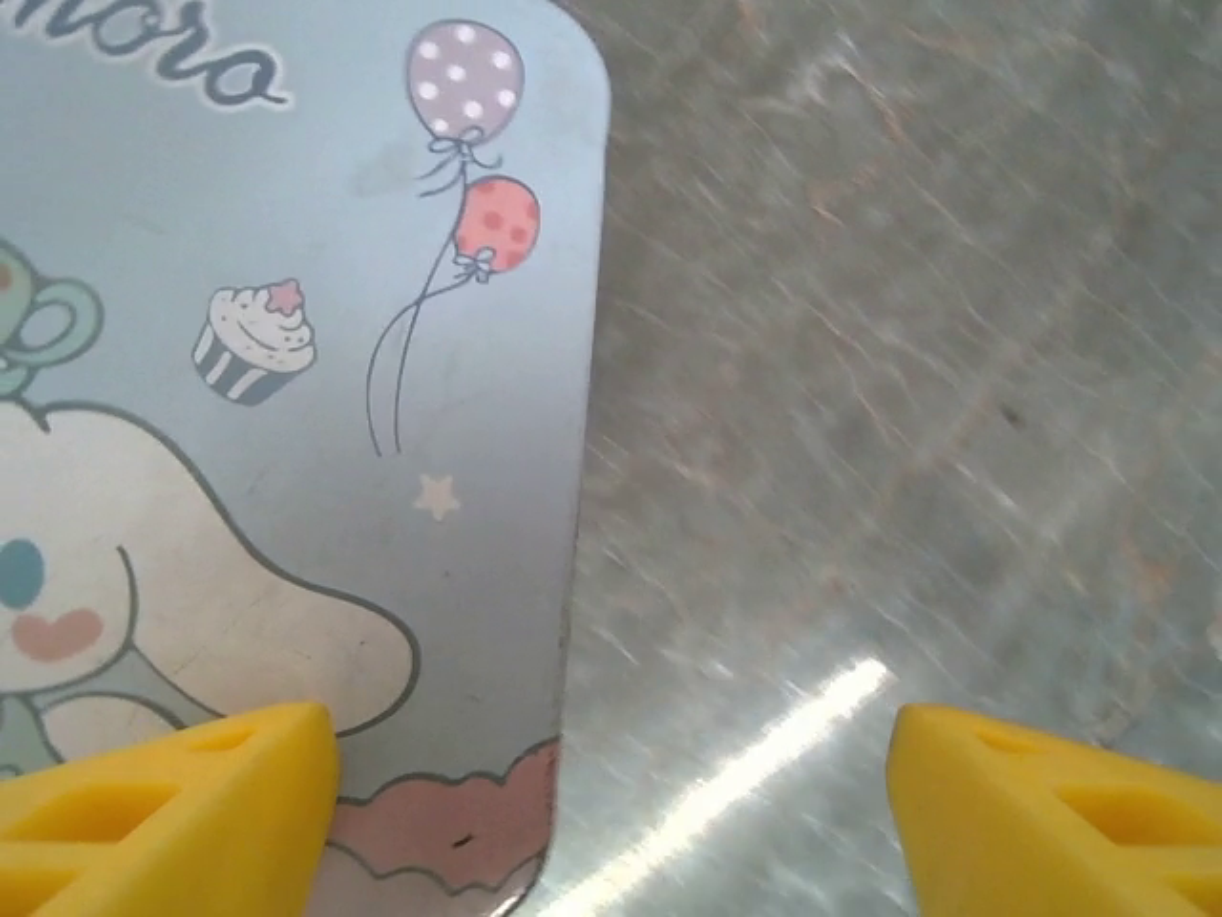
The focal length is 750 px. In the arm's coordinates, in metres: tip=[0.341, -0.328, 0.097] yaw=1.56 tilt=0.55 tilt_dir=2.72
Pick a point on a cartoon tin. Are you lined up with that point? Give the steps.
Cartoon tin: pixel (289, 383)
Going straight down, the gripper lands at: (531, 630)
Error right in the picture ≈ -0.039 m
Error up in the picture ≈ 0.046 m
Picture right, in the arm's axes = (cos(yaw), sin(yaw)) = (cos(1.56), sin(1.56)) = (0.011, 1.000)
Picture up, in the arm's axes = (-sin(yaw), cos(yaw)) = (-1.000, 0.011)
Move = error right × picture right + error up × picture up = -0.039 × (0.011, 1.000) + 0.046 × (-1.000, 0.011) = (-0.046, -0.038) m
New position = tip + move = (0.341, -0.328) + (-0.046, -0.038) = (0.295, -0.366) m
Distance to move = √((-0.046)² + (-0.038)²) = 0.060 m
Lined up (within 0.02 m)? 0.060 ≥ 0.02, so no
